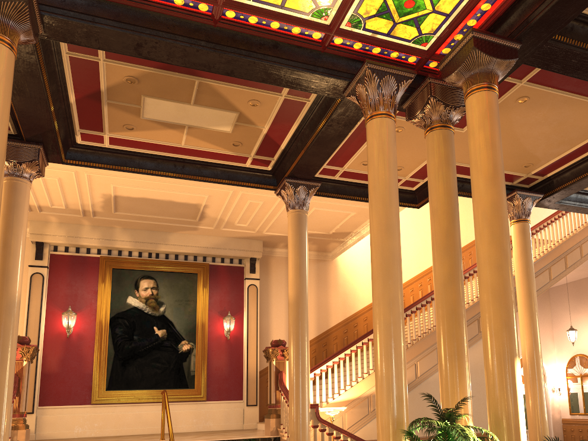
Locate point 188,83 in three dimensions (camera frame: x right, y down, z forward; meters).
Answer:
(-1.36, -1.72, 7.22)

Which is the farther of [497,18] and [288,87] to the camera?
[288,87]

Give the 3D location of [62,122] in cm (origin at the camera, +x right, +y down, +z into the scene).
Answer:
(-326, -132, 790)

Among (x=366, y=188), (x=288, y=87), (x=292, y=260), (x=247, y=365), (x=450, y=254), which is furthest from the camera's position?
(x=247, y=365)

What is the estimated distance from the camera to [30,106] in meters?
7.16

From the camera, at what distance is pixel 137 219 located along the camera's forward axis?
1211 cm

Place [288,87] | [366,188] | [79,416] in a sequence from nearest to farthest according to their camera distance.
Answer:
[288,87]
[366,188]
[79,416]

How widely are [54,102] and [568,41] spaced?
628 cm

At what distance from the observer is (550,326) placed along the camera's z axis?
1642 cm

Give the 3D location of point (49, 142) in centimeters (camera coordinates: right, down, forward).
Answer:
(-350, -106, 802)

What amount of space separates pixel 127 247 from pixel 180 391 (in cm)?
365

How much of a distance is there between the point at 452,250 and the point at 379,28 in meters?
2.63

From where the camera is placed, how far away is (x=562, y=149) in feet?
28.9

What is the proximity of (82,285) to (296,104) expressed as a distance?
7.46 m

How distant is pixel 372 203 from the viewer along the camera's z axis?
5.97m

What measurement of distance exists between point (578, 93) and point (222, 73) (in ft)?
15.9

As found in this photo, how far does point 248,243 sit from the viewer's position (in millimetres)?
13494

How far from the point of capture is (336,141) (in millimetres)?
7963

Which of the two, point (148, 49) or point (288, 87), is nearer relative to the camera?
point (148, 49)

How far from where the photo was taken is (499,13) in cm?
588

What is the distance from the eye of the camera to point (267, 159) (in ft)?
29.9

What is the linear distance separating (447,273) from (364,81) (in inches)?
96.7

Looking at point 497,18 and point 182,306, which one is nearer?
point 497,18
